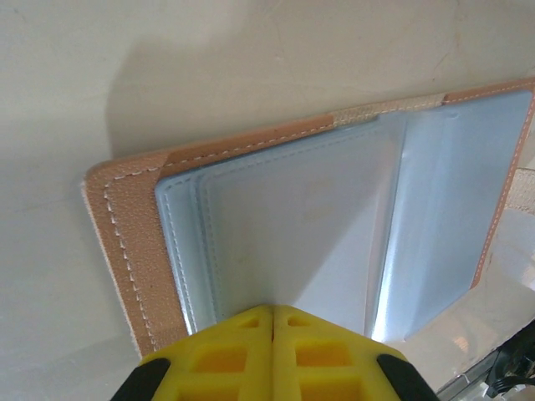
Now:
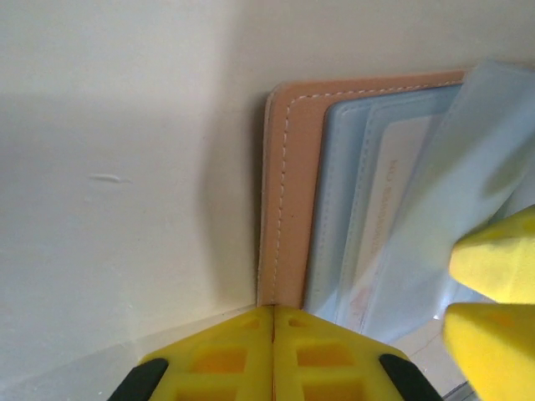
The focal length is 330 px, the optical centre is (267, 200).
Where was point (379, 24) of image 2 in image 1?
[188, 101]
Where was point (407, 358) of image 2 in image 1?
on the gripper
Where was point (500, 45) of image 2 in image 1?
[374, 90]
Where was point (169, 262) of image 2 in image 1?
out of view
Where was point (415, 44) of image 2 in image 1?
[250, 110]
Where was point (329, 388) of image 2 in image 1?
on the gripper
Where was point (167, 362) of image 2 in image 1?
on the gripper
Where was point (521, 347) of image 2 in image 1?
out of view
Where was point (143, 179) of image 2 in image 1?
out of view
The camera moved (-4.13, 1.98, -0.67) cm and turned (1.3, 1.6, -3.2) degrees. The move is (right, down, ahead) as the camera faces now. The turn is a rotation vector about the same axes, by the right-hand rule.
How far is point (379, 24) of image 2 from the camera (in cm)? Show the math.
In image 1: (188, 101)
Lens distortion: small
Without the rotation = (188, 101) rotated by (-1.3, -1.6, 3.2) degrees = (184, 104)
Disparity in x = 184 - 379 = -195 px
Pixels from centre = 184 - 267 = -83 px
Depth = (focal length * move right - pixels from centre * move ahead) / disparity = (330 * (-4.13) - (-83) * (-0.67)) / (-195) = (-1362.9 - 55.61) / (-195) = -1418.51 / (-195) = 7.3 cm
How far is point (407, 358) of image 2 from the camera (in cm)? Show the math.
In image 1: it moves with the camera, so can't triangulate
Depth ~ 6.3 cm
